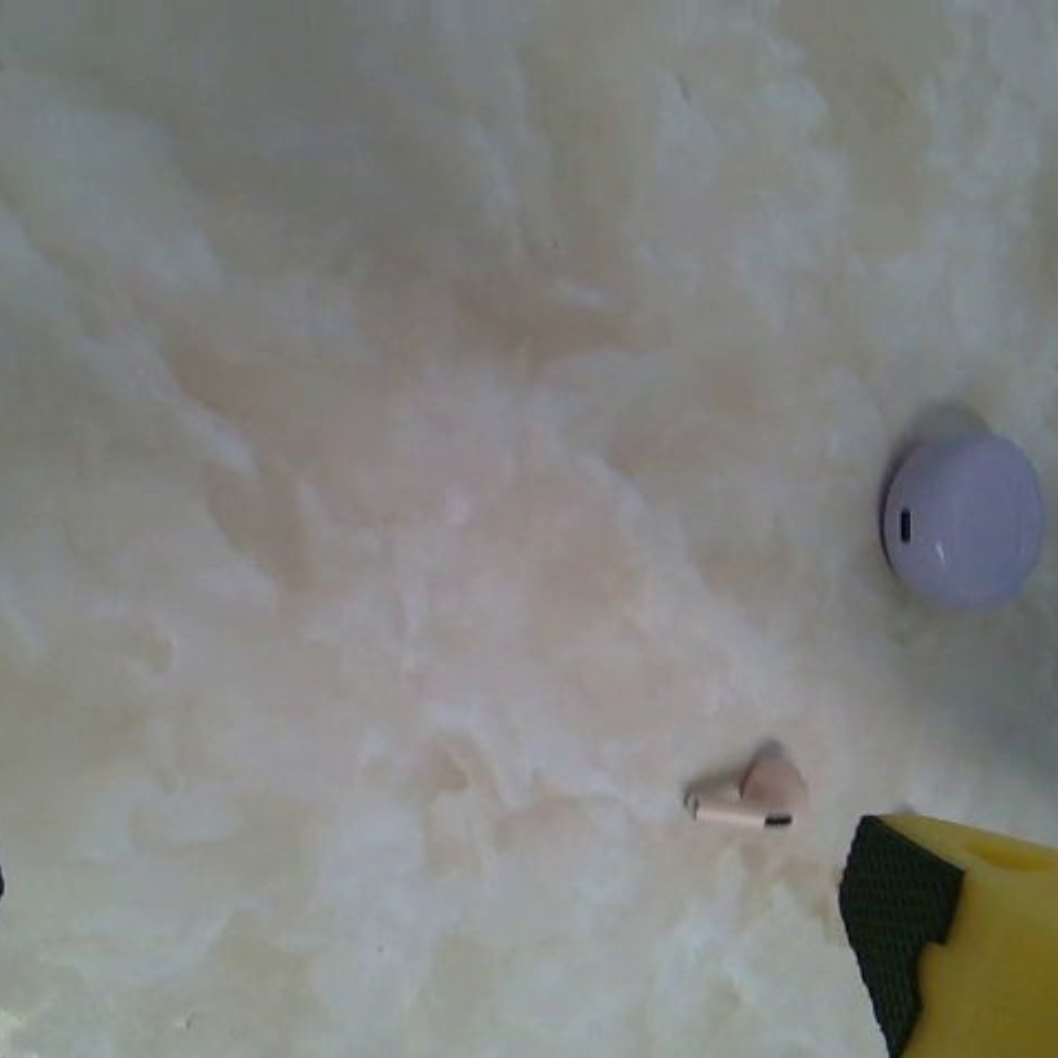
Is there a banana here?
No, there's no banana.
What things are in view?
A lilac rounded case, a pink-beige earbud and part of a yellow gripper with a dark pad are on or over a marbled surface.
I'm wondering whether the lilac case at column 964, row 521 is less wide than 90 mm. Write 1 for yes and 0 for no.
1
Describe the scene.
A pale, marbled cream surface fills most of the view. A rounded lilac case sits near the right edge, with a pink-beige earbud lying below and to the left of it. A yellow gripper part with a dark textured pad reaches in at the bottom right corner.
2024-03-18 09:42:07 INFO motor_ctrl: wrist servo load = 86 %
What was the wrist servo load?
The wrist servo load was 86 %.
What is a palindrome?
A palindrome is a word or phrase that reads the same forwards and backwards, such as "level".
